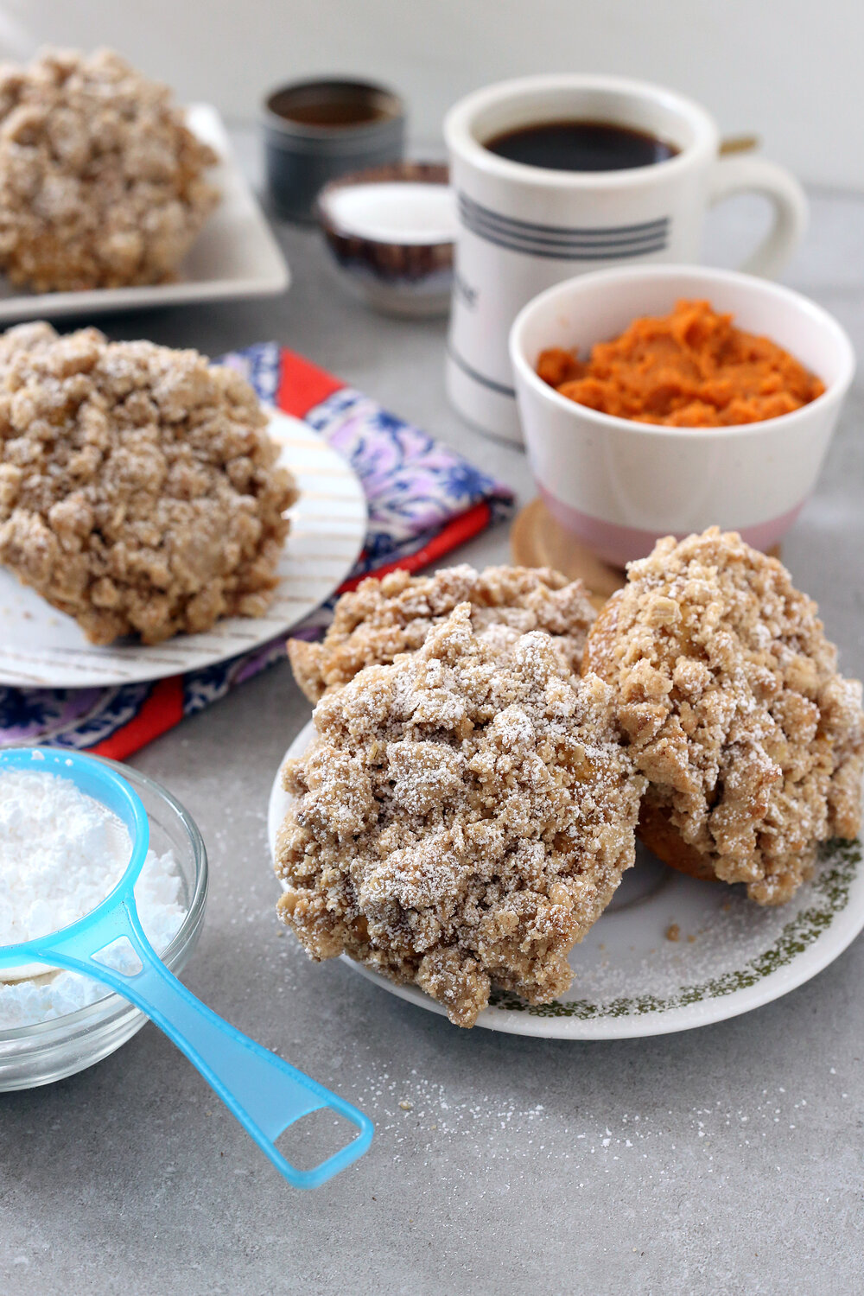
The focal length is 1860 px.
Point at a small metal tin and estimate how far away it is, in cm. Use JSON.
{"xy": [327, 137], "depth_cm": 70.0}
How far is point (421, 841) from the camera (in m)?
0.416
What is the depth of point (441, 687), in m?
0.424
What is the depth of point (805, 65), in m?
0.777
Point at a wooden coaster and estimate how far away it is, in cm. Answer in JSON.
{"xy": [565, 552], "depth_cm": 55.8}
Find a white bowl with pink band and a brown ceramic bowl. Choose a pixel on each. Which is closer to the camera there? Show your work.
White bowl with pink band: at (658, 458), depth ≈ 50.5 cm
Brown ceramic bowl: at (393, 236), depth ≈ 65.9 cm
Depths: 50.5 < 65.9
Closer to the camera: white bowl with pink band
